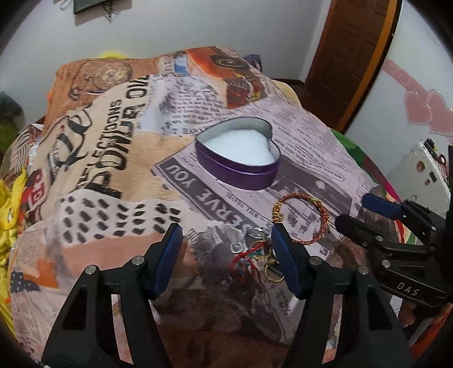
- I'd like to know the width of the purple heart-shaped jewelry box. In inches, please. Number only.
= 3.5
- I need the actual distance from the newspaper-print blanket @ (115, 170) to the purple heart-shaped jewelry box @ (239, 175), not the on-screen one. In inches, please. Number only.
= 5.2
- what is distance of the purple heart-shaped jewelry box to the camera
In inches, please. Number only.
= 7.0
